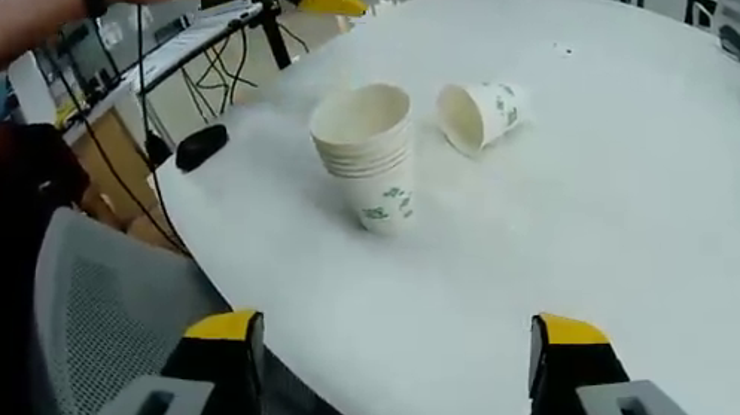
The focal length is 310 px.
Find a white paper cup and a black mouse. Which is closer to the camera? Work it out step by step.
White paper cup: pixel (477, 112), depth ≈ 29.6 cm
Black mouse: pixel (200, 148), depth ≈ 40.7 cm
Compare the depths: 29.6 < 40.7
Answer: white paper cup
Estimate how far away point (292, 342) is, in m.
0.206
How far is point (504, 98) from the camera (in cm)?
30.7
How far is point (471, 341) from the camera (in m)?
0.190
